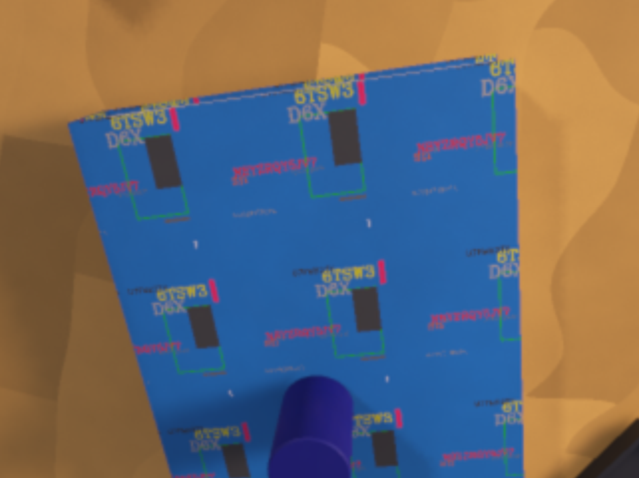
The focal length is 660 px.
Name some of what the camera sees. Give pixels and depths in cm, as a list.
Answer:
- book (341, 289): 22.9 cm
- cylinder (313, 443): 20.0 cm

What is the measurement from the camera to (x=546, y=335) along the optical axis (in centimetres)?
26.3

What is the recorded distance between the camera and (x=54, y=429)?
0.960ft

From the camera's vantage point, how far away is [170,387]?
0.805 feet

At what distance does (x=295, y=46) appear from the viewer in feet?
0.78

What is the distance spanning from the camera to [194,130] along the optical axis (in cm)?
21.6

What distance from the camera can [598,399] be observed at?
0.27 meters

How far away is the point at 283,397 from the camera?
0.786 feet

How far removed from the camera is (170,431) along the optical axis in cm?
25.1
